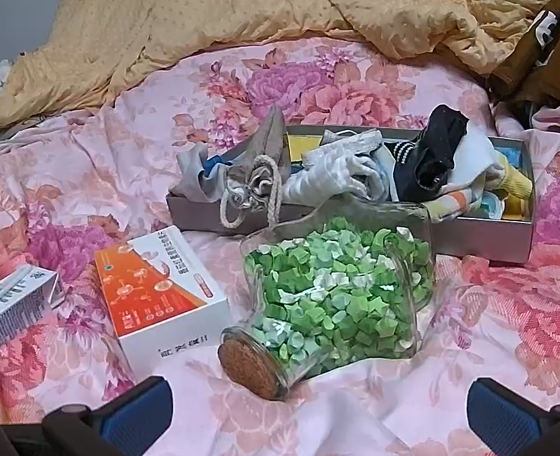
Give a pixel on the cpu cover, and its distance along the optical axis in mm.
not in view
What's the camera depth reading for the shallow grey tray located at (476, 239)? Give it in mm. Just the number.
348
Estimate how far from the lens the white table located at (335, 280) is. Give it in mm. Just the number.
no white table visible
